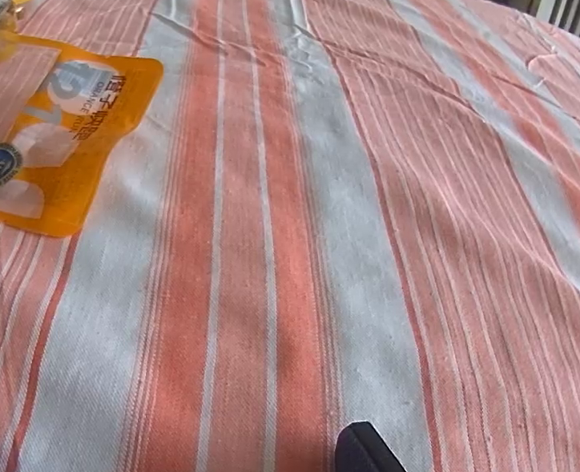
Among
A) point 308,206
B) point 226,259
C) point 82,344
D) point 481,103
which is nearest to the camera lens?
point 82,344

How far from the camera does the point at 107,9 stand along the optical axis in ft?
0.951

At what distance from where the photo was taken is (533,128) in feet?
0.886

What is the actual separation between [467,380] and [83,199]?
5.46 inches

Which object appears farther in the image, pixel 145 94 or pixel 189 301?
pixel 145 94

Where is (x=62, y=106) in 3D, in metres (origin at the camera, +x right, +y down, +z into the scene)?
(-0.088, -0.054, 0.179)

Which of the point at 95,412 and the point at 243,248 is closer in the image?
the point at 95,412

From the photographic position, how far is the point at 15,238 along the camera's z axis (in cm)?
14.3

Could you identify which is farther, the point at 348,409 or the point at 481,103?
the point at 481,103

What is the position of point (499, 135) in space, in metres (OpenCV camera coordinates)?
(0.116, -0.055, 0.249)

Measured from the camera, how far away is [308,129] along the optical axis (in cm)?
21.3

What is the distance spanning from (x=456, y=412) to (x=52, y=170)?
158 mm

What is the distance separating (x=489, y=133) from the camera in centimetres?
24.9

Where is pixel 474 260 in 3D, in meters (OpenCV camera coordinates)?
(0.069, 0.007, 0.176)

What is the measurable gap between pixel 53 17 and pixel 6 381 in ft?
0.847

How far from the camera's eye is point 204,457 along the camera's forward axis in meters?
0.108

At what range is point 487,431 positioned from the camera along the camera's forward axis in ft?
0.421

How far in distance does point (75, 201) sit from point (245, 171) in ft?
0.208

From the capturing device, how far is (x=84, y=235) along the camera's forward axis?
0.149 metres

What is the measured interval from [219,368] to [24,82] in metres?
0.149

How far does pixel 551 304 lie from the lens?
0.554 ft

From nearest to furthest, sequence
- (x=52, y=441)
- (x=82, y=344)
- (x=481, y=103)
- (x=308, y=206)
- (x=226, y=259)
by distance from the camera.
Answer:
(x=52, y=441) → (x=82, y=344) → (x=226, y=259) → (x=308, y=206) → (x=481, y=103)

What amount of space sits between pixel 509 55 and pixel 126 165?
1.087 ft
